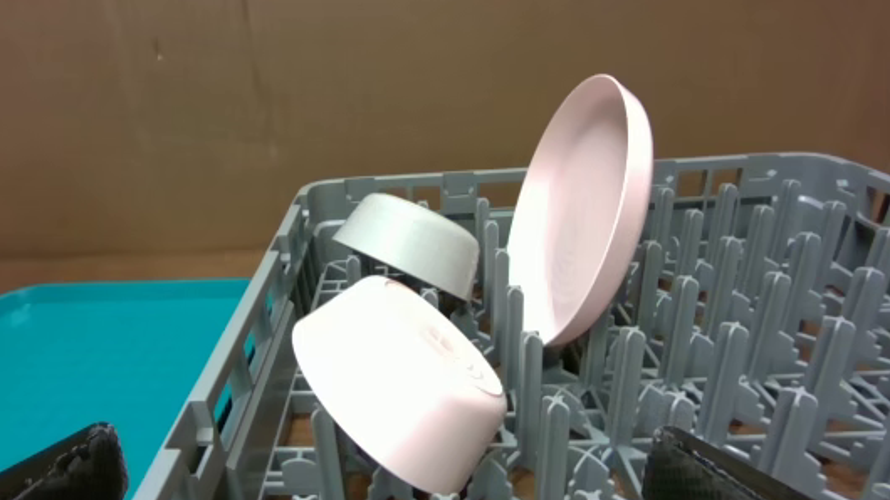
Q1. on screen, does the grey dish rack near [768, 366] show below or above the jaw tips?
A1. above

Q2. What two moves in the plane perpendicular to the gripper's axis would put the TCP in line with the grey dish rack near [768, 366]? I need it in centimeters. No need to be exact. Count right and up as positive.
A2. [25, -14]

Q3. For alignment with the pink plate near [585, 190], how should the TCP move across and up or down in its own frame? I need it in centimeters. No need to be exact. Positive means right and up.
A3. [14, -4]

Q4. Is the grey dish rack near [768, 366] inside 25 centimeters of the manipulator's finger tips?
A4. no

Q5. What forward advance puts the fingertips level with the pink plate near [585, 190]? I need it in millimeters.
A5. 290

